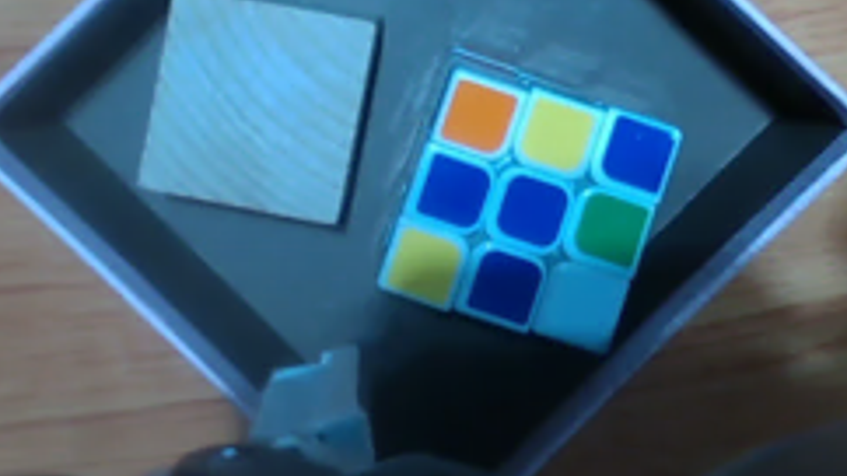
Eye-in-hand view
Question: Viewing this photo on a small screen that starts at the top and scrolls down, which of the pale beige block @ (264, 64) or the multicoloured puzzle cube @ (544, 169) comes into view first?
Answer: The pale beige block.

Question: Laying a cloth over one half of the frame, right or left, which half leaves the pale beige block @ (264, 64) covered?
Answer: Left.

Question: If rows were numbered upward starting from the bottom edge, which of the pale beige block @ (264, 64) or the multicoloured puzzle cube @ (544, 169) would be in a lower-numbered row?
Answer: The multicoloured puzzle cube.

Question: If this photo were rotated 180 degrees, which side would the pale beige block @ (264, 64) be on, right or left?
Answer: Right.

